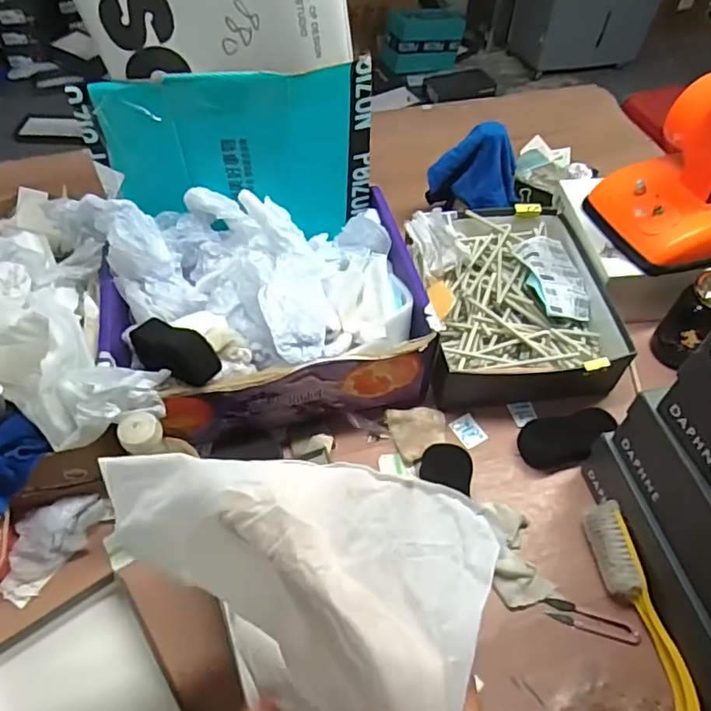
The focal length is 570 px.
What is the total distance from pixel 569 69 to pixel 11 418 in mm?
2642

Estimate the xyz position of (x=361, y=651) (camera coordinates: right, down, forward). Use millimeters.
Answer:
(3, 175, 338)

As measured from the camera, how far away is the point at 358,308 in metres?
0.753

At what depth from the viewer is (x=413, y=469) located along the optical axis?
738 mm

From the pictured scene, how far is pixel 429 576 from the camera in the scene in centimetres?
37.6

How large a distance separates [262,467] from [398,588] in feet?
0.390

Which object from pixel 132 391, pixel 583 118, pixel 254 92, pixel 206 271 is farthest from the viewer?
pixel 583 118

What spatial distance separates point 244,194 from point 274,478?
51.1 centimetres

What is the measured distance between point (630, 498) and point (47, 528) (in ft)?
2.175

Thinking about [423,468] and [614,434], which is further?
[423,468]

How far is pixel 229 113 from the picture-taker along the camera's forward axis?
709 mm

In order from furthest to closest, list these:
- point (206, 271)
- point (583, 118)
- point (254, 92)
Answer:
1. point (583, 118)
2. point (206, 271)
3. point (254, 92)

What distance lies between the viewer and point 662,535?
599 millimetres

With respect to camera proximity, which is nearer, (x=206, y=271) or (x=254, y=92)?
(x=254, y=92)

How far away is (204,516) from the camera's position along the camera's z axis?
0.381 m

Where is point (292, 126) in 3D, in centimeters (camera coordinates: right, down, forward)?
(-8.2, -29.5, 73.5)

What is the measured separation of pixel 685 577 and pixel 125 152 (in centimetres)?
80.2

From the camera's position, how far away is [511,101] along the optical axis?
3.937 feet

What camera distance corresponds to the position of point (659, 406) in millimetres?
575

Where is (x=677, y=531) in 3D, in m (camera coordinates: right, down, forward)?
(0.325, 0.178, 0.576)

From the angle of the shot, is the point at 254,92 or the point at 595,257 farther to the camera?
the point at 595,257

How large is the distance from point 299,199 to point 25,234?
37.7 cm

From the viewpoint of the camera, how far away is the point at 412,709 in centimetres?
33.5
